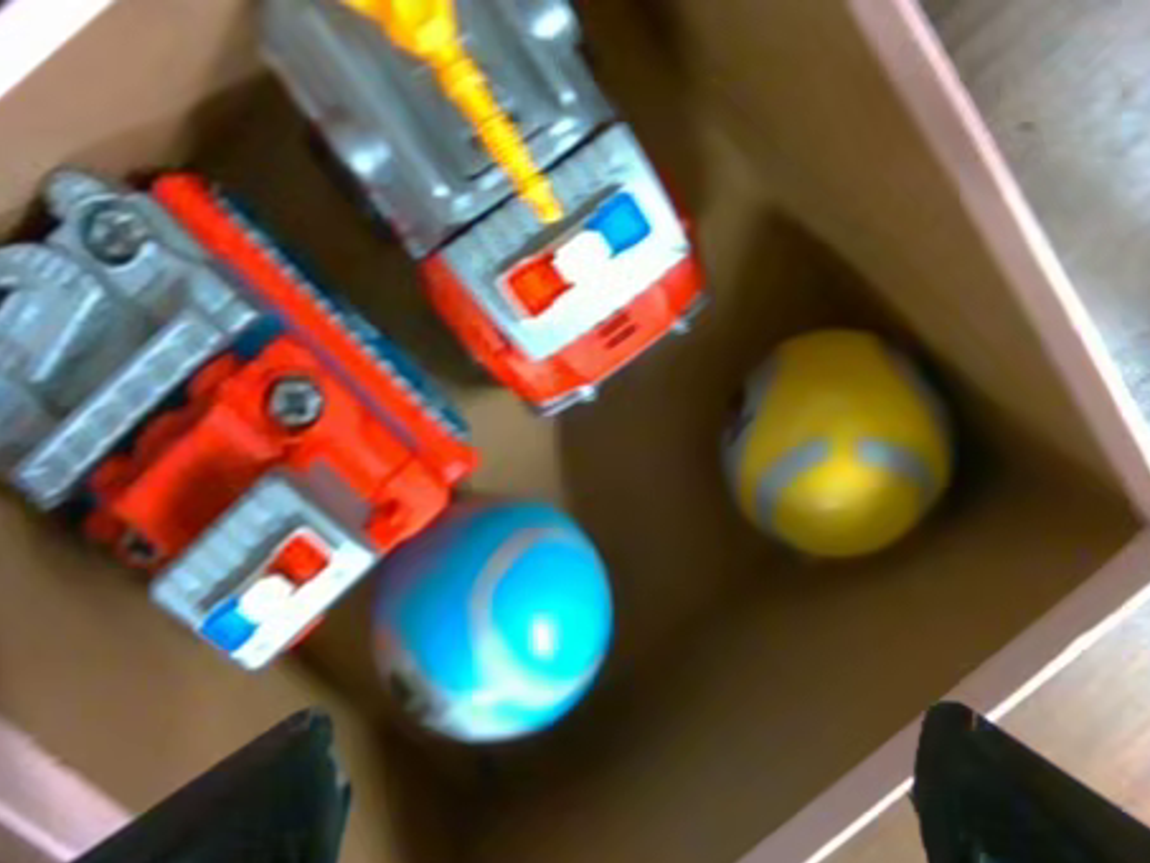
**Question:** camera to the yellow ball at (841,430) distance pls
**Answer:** The camera is 18.7 centimetres from the yellow ball at (841,430).

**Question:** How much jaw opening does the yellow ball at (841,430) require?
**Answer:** Close to 5.2 centimetres.

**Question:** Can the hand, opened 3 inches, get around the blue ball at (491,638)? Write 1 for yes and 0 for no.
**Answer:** 1

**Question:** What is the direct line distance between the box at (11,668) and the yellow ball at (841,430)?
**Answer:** ~16.5 centimetres

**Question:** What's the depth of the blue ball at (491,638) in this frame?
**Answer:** I'd estimate 18.8 centimetres.

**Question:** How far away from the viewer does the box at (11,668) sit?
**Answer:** 13.9 centimetres from the camera.

